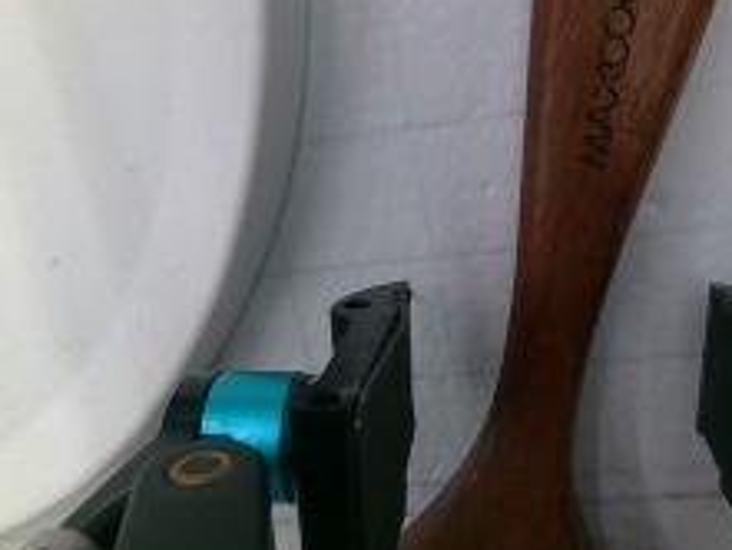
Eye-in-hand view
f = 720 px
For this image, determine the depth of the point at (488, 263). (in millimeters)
107
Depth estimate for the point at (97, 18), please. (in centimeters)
10.0
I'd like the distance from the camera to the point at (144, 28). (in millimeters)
99
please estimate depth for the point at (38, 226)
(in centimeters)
11.3
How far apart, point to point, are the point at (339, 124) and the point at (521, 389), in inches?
1.8
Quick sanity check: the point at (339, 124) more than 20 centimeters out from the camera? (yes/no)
No.
